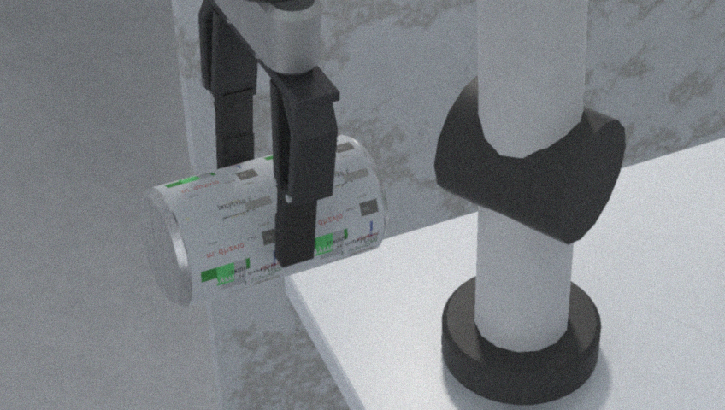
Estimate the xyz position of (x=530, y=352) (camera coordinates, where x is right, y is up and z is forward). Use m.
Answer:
(0.125, -0.110, 1.306)

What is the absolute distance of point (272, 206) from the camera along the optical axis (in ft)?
3.013

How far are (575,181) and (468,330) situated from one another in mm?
195

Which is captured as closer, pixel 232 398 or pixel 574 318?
pixel 574 318

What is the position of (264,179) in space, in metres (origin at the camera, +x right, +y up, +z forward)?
(-0.052, 0.013, 0.925)

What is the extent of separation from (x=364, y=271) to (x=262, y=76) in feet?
0.797

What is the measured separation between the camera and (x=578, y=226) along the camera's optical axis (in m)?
1.214

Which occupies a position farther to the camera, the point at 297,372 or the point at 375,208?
the point at 297,372

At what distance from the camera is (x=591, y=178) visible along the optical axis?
1.198 m

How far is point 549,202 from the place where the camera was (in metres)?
1.174

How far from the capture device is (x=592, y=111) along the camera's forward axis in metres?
1.202

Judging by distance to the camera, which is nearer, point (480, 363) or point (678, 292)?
point (480, 363)

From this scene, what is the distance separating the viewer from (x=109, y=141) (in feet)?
9.541

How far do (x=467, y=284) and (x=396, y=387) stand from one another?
0.330ft

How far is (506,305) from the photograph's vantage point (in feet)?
4.197

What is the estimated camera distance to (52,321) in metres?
2.595

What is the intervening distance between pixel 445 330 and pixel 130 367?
4.153 ft
